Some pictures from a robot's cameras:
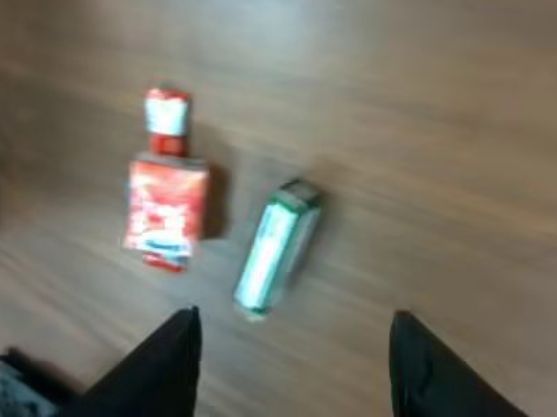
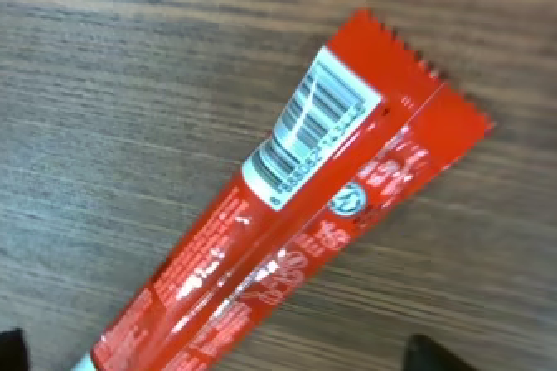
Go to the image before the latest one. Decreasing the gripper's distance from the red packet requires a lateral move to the left.
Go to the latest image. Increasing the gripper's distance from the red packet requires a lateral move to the left.
